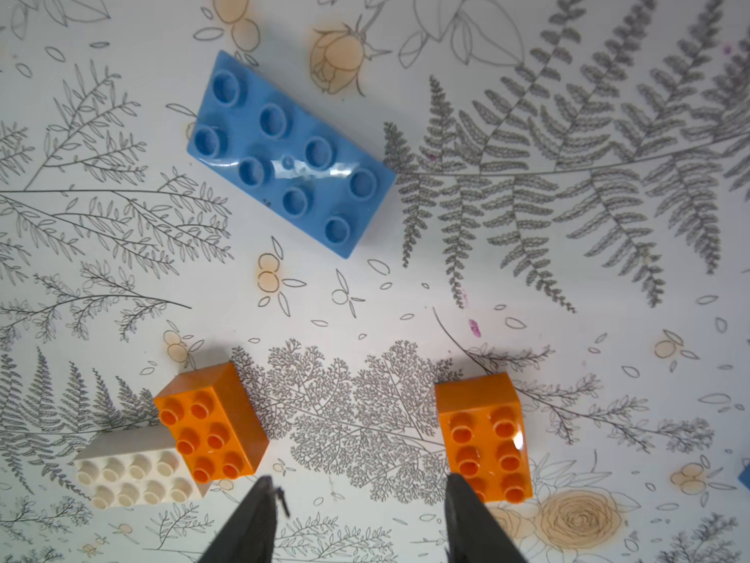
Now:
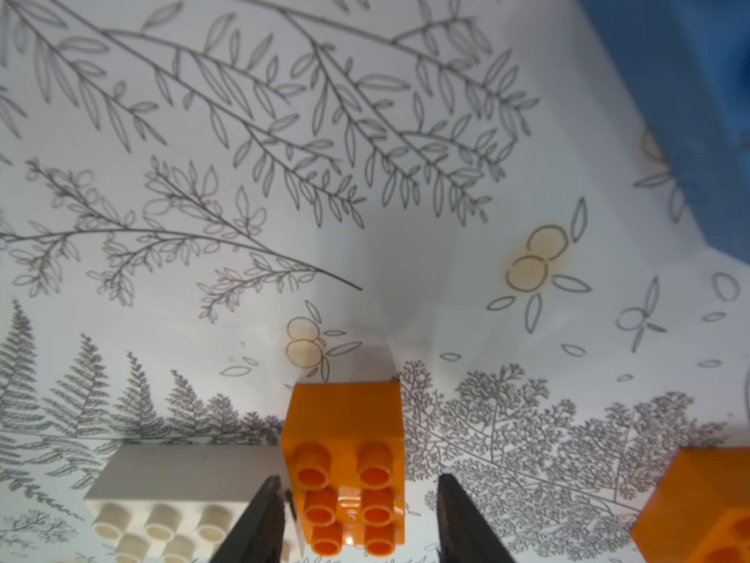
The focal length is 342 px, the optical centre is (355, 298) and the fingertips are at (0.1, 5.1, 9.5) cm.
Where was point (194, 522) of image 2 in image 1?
[128, 466]
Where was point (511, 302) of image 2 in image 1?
[269, 300]
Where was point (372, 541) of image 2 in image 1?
[223, 466]
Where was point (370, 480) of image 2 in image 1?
[198, 415]
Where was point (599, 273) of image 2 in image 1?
[306, 273]
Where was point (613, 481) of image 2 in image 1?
[409, 421]
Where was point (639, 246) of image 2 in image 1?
[316, 254]
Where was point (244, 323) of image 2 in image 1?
[142, 339]
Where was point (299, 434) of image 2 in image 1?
[165, 394]
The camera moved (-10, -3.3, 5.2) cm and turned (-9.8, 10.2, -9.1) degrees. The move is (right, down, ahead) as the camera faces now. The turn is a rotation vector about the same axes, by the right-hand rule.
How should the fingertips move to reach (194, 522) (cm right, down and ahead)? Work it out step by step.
Same point in image 1: (128, 466)
Lens distortion: small
Corrected for the turn = (128, 466) rotated by (9.8, -10.2, 9.1) degrees = (24, 373)
Parallax in x = 24 - 194 = -170 px
Pixels from centre = 24 - 355 = -331 px
Depth = (focal length * move right - pixels from centre * move ahead) / parallax = (342 * (-10) - (-331) * 5.2) / (-170) = (-3420 - (-1721.2)) / (-170) = -1698.8 / (-170) = 10.0 cm
Right of the camera: about -4.7 cm
Down from the camera: about 6.1 cm
Offset = (right, down, depth) - fingertips = (-4.7, 6.1, 10.0) - (0.1, 5.1, 9.5) = (-4.8, 1.0, 0.5) cm
Between the fingers? maybe
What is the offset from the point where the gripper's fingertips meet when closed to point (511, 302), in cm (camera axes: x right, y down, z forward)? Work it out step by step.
Same point in image 1: (269, 300)
Lens distortion: small
Corrected for the turn = (269, 300) rotated by (9.8, -10.2, 9.1) degrees = (204, 219)
Parallax in x = 204 - 511 = -307 px
Pixels from centre = 204 - 355 = -151 px
Depth = (focal length * move right - pixels from centre * move ahead) / parallax = (342 * (-10) - (-151) * 5.2) / (-307) = (-3420 - (-785.2)) / (-307) = -2634.8 / (-307) = 8.6 cm
Right of the camera = (x - centre x) * depth / focal length = (511 - 355) * 8.6 / 342 = 3.9 cm
Down from the camera = (y - centre y) * depth / focal length = (302 - 298) * 8.6 / 342 = 0.1 cm
Offset = (right, down, depth) - fingertips = (3.9, 0.1, 8.6) - (0.1, 5.1, 9.5) = (3.8, -5.0, -0.9) cm
Between the fingers? no
